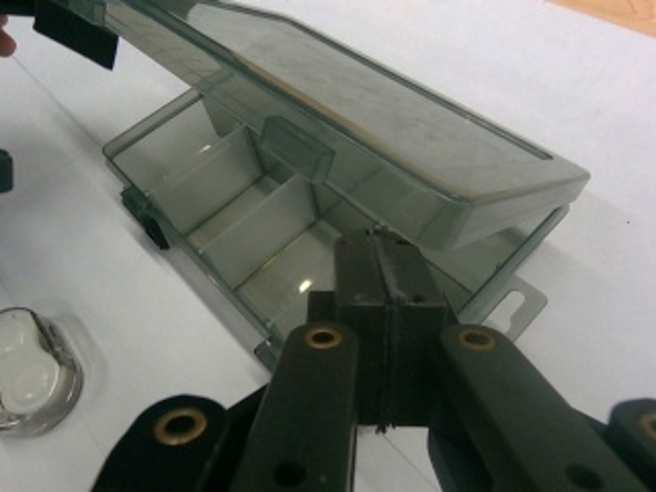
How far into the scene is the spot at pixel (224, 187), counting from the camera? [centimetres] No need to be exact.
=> 25 centimetres from the camera.
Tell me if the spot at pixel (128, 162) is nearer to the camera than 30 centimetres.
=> Yes.
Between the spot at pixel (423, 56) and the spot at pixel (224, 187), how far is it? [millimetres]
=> ~169 millimetres
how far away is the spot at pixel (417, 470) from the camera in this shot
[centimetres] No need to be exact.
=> Looks like 18 centimetres.
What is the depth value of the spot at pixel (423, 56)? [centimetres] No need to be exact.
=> Looks like 31 centimetres.
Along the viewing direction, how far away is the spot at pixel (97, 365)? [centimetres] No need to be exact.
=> It's about 22 centimetres away.
